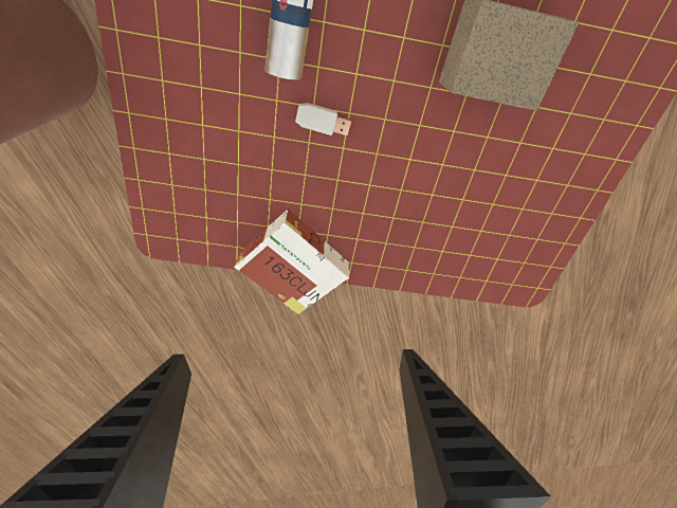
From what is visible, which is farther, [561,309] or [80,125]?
[561,309]

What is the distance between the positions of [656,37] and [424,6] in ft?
0.547

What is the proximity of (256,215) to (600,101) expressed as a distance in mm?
295

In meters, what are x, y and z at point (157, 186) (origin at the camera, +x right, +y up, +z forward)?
(-0.160, 0.059, 0.331)

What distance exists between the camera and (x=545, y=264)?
1.241 ft

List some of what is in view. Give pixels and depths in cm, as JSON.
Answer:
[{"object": "USB stick", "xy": [322, 120], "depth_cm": 29.0}, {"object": "box", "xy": [505, 53], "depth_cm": 23.7}, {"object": "battery", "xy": [288, 37], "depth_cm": 24.3}]

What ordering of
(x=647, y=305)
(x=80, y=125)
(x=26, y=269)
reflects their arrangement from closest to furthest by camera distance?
(x=80, y=125)
(x=26, y=269)
(x=647, y=305)

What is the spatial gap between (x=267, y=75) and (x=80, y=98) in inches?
5.37

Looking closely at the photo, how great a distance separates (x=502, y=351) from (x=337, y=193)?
290 millimetres

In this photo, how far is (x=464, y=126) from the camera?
11.83 inches

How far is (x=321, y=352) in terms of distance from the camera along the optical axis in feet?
1.497

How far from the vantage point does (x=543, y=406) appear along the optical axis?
51.9 centimetres

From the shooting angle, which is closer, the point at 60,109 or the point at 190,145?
the point at 60,109

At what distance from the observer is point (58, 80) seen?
0.239 meters

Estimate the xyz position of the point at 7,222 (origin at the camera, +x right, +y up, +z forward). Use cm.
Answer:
(-31.0, 2.9, 35.3)

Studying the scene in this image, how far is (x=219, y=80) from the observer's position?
28.2cm

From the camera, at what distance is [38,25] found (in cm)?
22.4

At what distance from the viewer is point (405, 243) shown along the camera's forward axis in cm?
36.5
